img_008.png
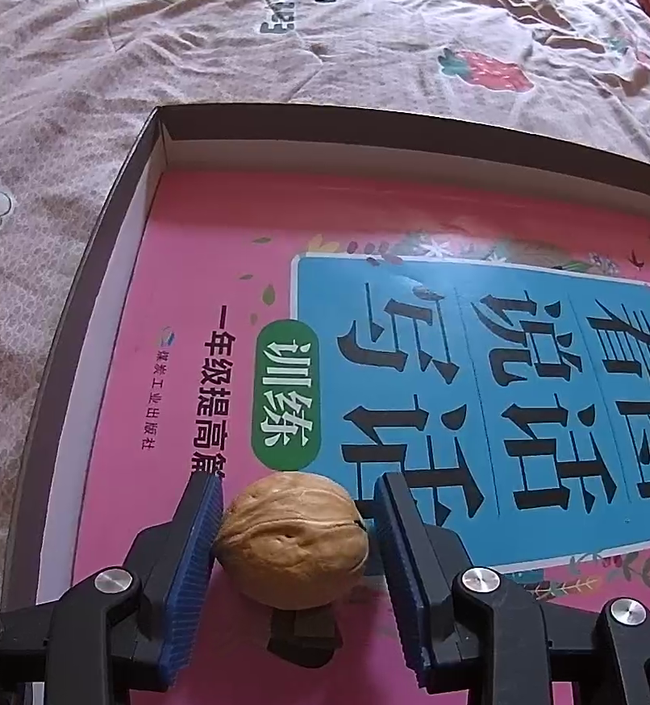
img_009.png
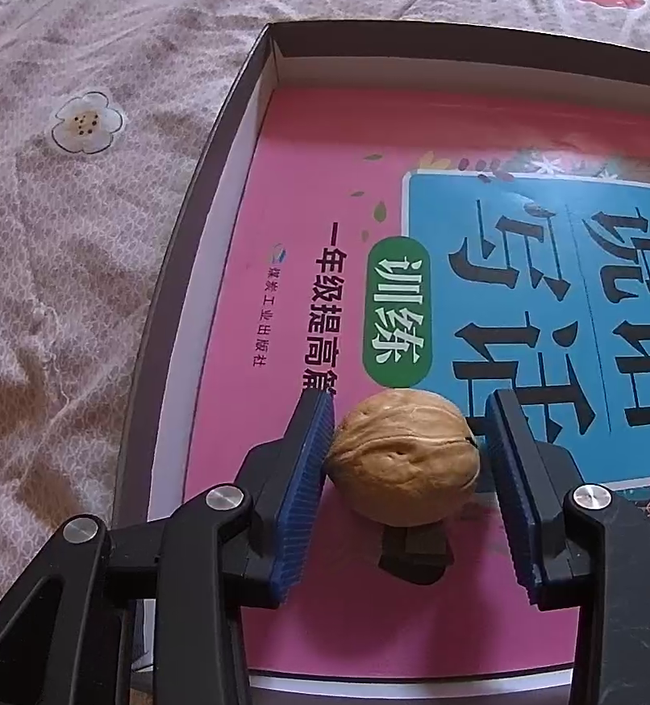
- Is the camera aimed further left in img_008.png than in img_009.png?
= no
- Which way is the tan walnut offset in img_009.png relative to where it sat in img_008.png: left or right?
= right
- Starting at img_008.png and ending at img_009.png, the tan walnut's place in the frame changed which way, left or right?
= right
